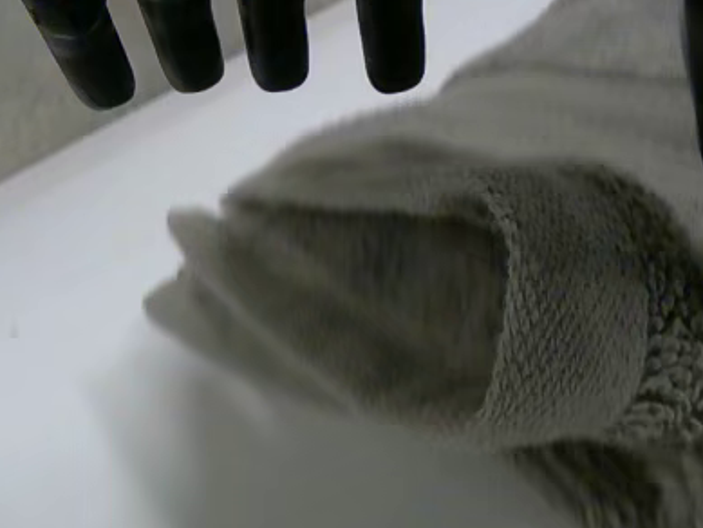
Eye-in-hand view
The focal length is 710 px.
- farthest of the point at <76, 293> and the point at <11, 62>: The point at <11, 62>
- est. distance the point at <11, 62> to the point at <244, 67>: 19.4 cm
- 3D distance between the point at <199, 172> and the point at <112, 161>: 12.2 cm
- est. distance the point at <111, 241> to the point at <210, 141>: 11.8 cm
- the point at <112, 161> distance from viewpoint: 54.2 cm
